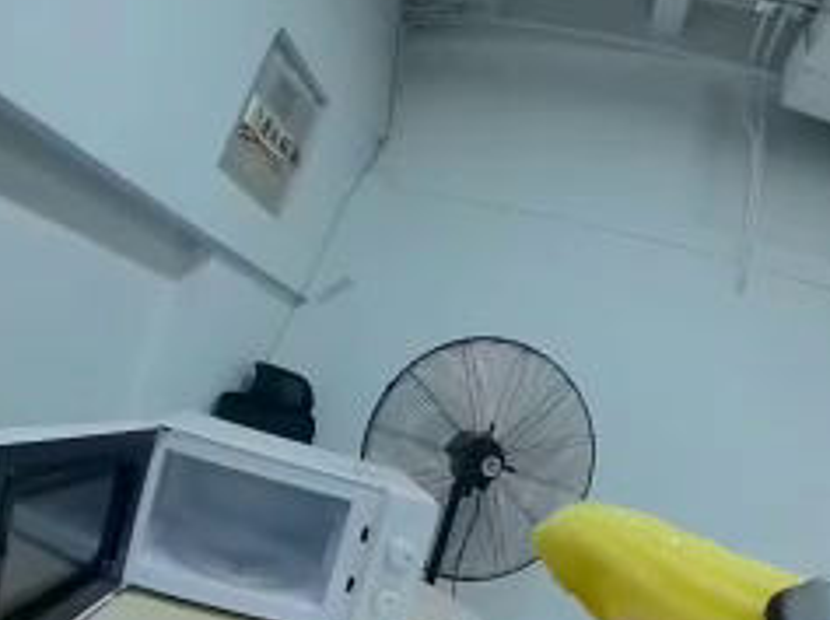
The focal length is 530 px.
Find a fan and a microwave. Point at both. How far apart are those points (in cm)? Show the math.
Fan: pixel (488, 425), depth ≈ 171.1 cm
Microwave: pixel (208, 513), depth ≈ 95.8 cm
Difference across the image ≈ 64.0 cm
Depth difference = 171.1 - 95.8 = 75.3 cm
Total distance = √(difference across the image² + depth difference²) = √(64.0² + 75.3²) = 98.8 cm
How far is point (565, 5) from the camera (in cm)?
224.7
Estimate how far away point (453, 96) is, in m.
2.391
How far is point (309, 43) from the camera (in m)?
1.744
